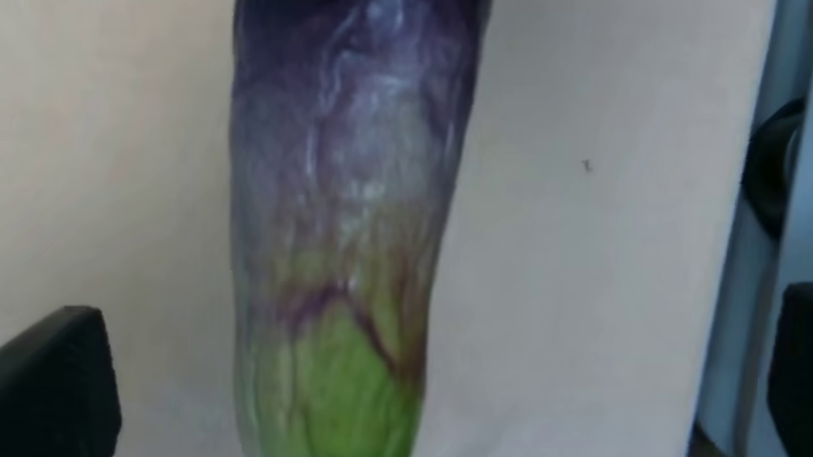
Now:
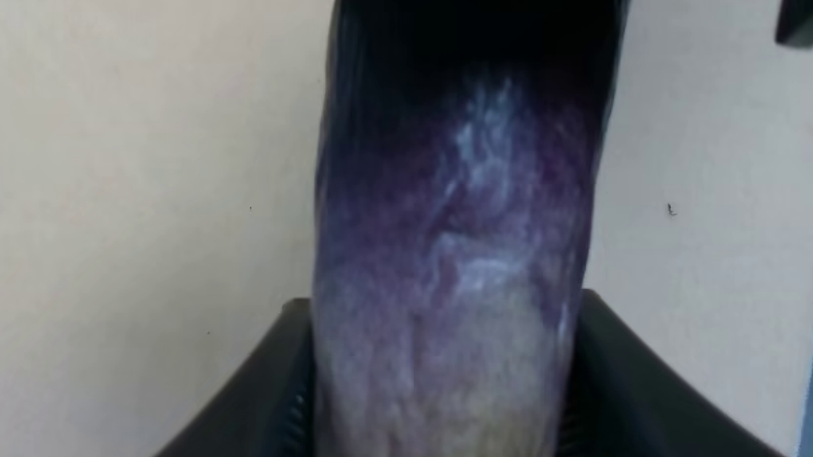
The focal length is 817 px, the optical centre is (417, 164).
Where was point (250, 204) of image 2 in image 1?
[188, 146]
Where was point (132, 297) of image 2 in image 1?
[65, 233]
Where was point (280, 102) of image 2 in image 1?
[222, 47]
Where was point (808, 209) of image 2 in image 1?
[718, 169]
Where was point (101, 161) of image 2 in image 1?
[38, 98]
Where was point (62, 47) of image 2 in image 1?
out of view
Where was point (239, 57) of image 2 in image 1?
[183, 0]
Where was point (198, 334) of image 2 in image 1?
[130, 271]
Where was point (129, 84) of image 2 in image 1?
[70, 21]
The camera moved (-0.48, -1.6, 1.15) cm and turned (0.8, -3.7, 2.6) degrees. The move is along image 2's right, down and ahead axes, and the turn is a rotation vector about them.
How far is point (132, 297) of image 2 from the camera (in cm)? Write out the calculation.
In image 1: (65, 233)
Lens distortion: small
With the camera's turn undone = (65, 233) rotated by (-0.8, 3.7, -2.6) degrees = (129, 257)
Shift in y = 257 - 297 = -40 px
Pixels from centre = 257 - 164 = 93 px
Depth = (focal length * move down - pixels from centre * move ahead) / shift = (817 * (-1.6) - 93 * 1.15) / (-40) = (-1307.2 - 106.95) / (-40) = -1414.15 / (-40) = 35.4 cm
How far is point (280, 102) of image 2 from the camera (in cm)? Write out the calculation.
In image 1: (222, 47)
Lens distortion: small
With the camera's turn undone = (222, 47) rotated by (-0.8, 3.7, -2.6) degrees = (273, 68)
Shift in y = 68 - 102 = -34 px
Pixels from centre = 68 - 164 = -96 px
Depth = (focal length * move down - pixels from centre * move ahead) / shift = (817 * (-1.6) - (-96) * 1.15) / (-34) = (-1307.2 - (-110.4)) / (-34) = -1196.8 / (-34) = 35.2 cm
